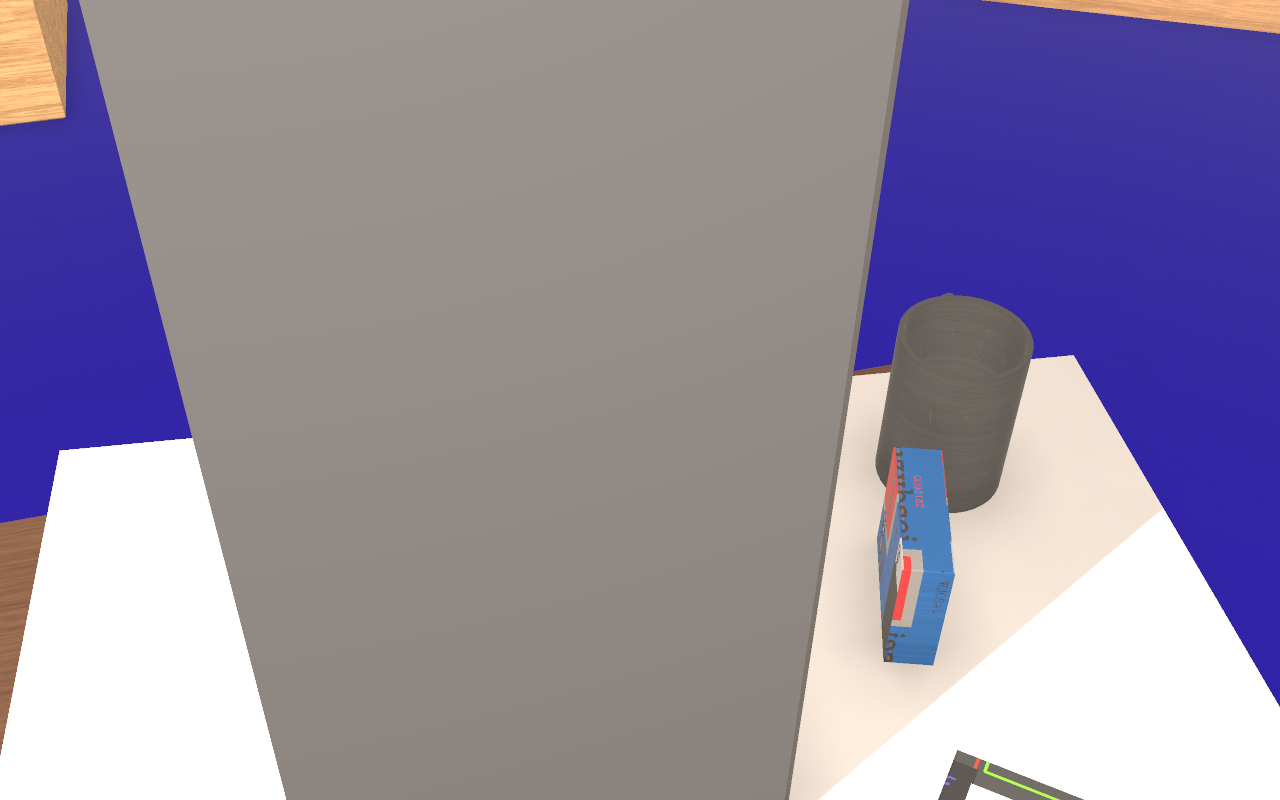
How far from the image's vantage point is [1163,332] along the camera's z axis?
7.781 ft

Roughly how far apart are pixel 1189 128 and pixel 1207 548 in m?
1.137

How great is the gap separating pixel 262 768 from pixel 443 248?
37.6cm

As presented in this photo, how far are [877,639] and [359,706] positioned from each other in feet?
1.017

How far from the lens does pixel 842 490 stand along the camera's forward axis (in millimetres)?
859

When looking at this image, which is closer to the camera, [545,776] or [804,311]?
[804,311]

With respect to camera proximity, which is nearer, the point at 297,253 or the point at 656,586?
the point at 297,253

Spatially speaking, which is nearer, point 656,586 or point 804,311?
point 804,311

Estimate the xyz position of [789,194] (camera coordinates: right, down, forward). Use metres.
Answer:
(0.045, -0.062, 0.444)

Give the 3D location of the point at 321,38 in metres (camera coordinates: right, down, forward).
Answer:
(-0.084, -0.096, 0.387)

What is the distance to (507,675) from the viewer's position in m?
0.579

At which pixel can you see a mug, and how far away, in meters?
(953,400), 0.790 meters

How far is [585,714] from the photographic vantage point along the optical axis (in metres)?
0.604

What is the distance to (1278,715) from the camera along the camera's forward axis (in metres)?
0.745

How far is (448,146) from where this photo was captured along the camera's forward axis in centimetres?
41.5

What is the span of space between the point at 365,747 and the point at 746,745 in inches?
6.45

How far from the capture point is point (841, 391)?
50.3 centimetres

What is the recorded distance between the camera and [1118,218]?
8.564 ft
